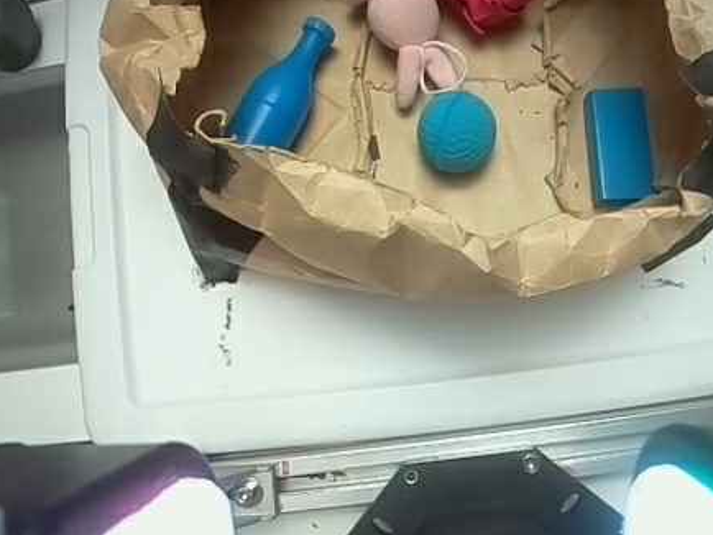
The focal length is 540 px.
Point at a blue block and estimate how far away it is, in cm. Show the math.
Location: (615, 112)
Edges: (590, 149), (648, 143)
Apparent span = sqrt((648 - 590)^2 + (149 - 143)^2) = 58 px
True span: about 3.2 cm
Distance from the camera = focal length * true span / apparent span = 540 * 3.2 / 58 = 29.8 cm
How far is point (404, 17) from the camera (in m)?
0.280
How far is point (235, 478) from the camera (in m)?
0.288
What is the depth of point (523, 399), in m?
0.293
